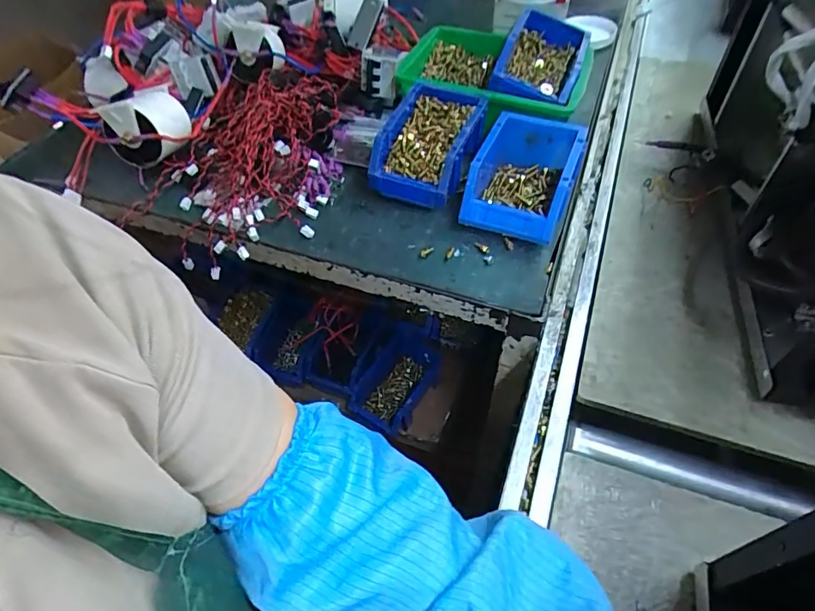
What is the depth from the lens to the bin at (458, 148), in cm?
63.3
